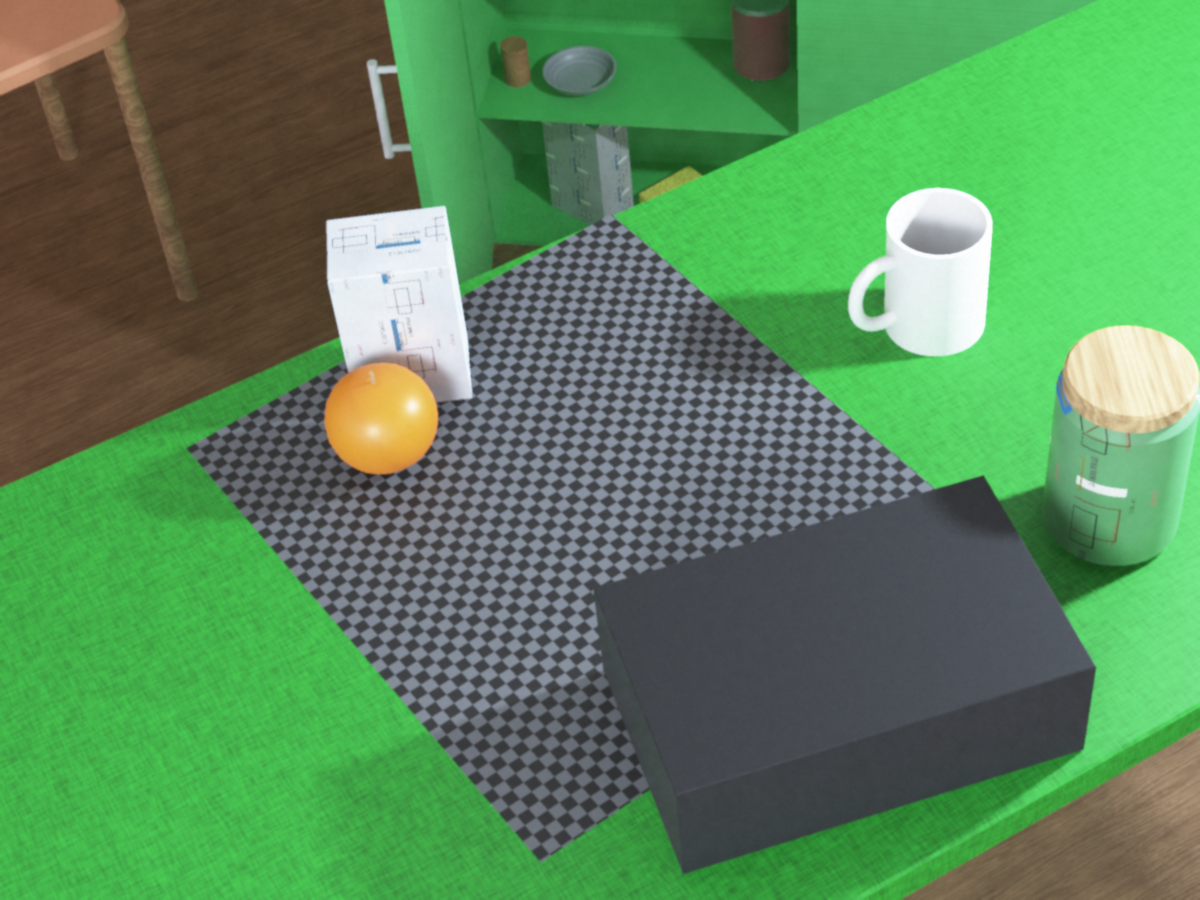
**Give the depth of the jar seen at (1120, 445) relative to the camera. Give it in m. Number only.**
1.35

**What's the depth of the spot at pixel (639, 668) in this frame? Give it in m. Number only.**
1.30

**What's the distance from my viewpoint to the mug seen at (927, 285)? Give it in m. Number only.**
1.53

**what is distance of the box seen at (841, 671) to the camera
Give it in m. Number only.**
1.29

